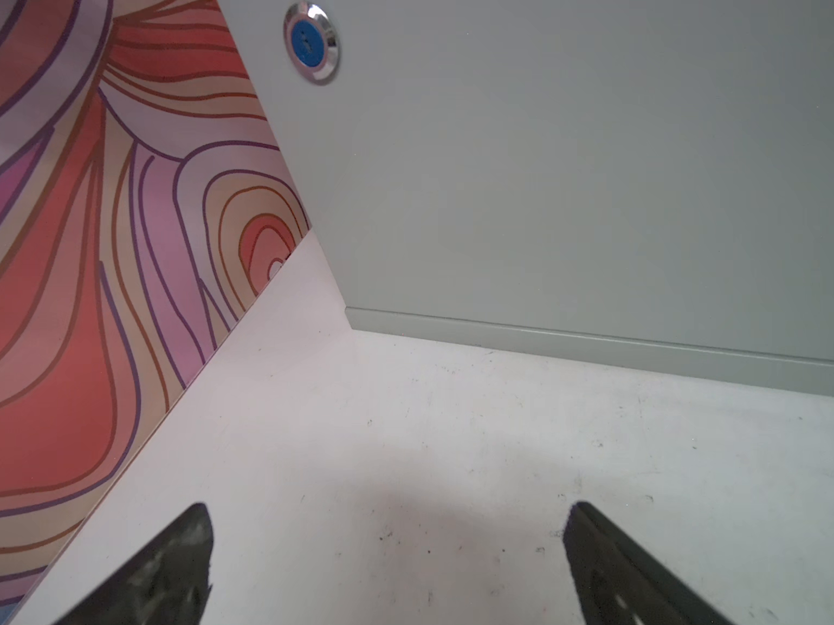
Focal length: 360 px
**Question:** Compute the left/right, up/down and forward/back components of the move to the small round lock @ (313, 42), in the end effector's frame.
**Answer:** Left 1.2 inches; up 4.6 inches; forward 4.9 inches

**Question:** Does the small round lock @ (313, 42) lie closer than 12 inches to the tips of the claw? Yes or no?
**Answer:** Yes

